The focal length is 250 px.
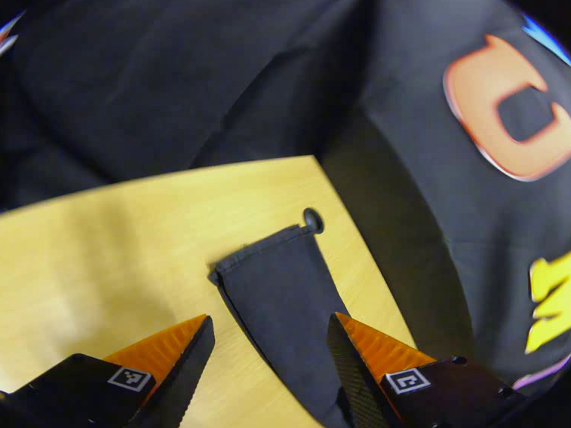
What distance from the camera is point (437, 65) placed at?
0.949 ft

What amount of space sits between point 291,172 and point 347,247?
0.698 feet

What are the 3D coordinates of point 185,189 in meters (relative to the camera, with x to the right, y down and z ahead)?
(-0.133, -0.038, 0.302)

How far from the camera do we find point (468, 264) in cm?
36.6

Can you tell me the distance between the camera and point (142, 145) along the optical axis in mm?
543

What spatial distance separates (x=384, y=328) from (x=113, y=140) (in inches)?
33.67

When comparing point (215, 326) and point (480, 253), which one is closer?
point (215, 326)

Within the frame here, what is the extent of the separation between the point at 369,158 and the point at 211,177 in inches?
11.67

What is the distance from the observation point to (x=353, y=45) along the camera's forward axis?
1.148 feet

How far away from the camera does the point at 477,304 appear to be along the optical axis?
0.359 metres

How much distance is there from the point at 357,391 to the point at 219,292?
21.9cm

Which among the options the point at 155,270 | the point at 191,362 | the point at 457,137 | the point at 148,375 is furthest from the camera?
the point at 457,137

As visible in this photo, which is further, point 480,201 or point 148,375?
point 480,201

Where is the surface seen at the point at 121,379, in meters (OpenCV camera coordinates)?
(-0.059, 0.068, 0.052)

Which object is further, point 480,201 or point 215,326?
point 480,201

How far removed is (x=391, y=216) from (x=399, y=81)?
0.992 ft

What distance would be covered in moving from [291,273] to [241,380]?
0.604ft

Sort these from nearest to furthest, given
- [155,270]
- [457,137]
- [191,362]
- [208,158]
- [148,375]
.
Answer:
[148,375] < [191,362] < [155,270] < [457,137] < [208,158]

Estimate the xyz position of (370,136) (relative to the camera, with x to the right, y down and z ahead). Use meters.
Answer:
(0.162, -0.169, 0.418)

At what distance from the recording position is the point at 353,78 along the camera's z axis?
38.8cm

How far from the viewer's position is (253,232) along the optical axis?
0.346 m

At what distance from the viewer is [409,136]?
0.374 m

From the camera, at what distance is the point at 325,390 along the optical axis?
0.861ft
